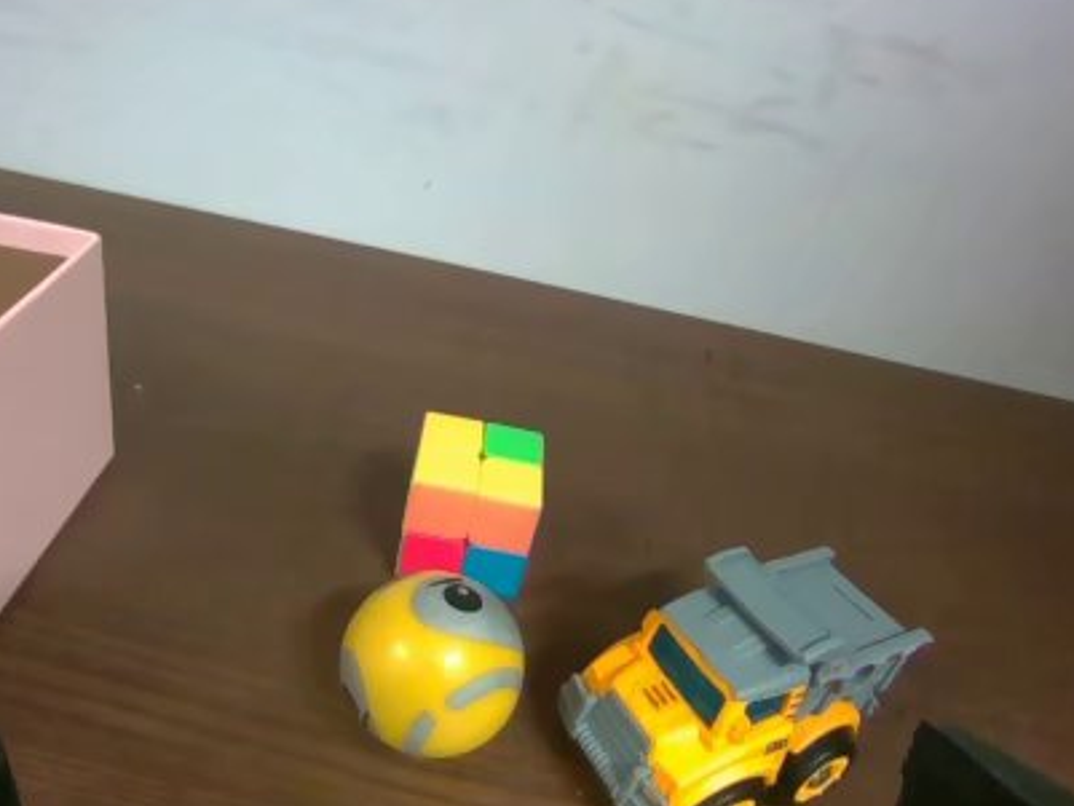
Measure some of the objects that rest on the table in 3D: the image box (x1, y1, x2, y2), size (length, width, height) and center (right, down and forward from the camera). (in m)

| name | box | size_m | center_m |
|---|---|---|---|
| yellow ball | [340, 573, 525, 758] | [0.053, 0.037, 0.057] | [-0.034, 0.089, 0.261] |

